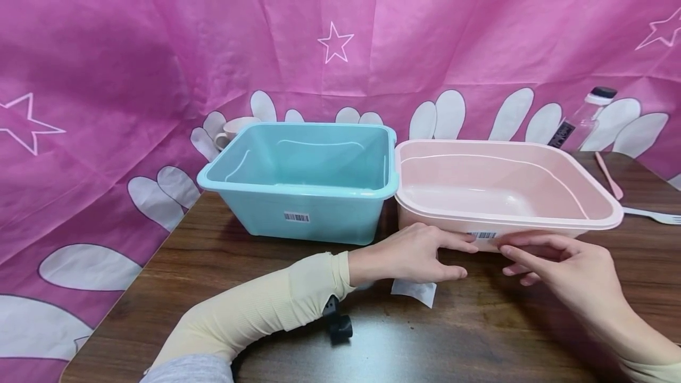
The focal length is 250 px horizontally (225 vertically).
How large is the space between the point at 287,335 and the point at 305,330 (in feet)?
0.090

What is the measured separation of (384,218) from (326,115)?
306 millimetres

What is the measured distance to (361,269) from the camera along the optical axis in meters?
0.278

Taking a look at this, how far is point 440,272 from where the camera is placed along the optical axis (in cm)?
27.4

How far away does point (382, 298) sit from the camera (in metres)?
0.357

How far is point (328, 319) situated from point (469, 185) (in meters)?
0.374

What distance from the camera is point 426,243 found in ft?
0.930

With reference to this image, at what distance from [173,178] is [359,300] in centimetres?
42.2

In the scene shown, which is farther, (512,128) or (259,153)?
(512,128)

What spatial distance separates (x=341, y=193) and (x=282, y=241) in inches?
6.89

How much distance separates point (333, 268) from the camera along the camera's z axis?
28.3cm

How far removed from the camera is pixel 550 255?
318 mm

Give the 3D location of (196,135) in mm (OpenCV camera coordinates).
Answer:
(-306, -139, 539)

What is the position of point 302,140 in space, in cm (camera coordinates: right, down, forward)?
(-6.4, -11.1, 48.1)

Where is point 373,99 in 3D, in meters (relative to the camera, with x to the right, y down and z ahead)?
(0.085, -0.230, 0.549)

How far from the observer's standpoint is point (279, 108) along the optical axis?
62.4 cm

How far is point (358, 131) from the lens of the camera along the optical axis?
45.3 centimetres

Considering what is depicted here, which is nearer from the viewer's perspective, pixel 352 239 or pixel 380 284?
pixel 380 284

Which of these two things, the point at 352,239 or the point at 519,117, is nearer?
the point at 352,239

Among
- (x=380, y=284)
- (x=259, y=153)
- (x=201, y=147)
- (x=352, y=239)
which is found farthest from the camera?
(x=201, y=147)

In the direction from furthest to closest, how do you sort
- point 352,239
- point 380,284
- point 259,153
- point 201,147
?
point 201,147 → point 259,153 → point 352,239 → point 380,284

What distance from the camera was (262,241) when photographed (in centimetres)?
44.9

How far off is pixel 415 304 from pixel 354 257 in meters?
0.142
